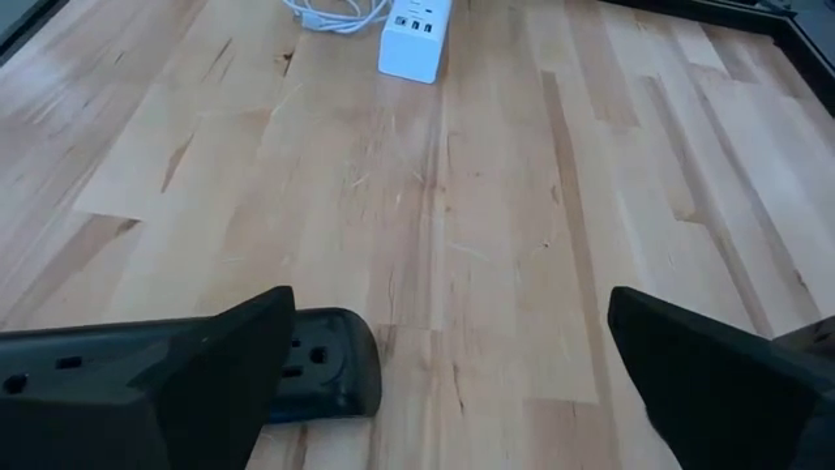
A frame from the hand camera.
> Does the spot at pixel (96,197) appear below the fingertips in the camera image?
no
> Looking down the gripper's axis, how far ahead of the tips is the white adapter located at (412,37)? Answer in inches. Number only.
10.3
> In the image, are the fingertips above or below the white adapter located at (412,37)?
below
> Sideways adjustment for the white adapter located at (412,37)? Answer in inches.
left by 0.5
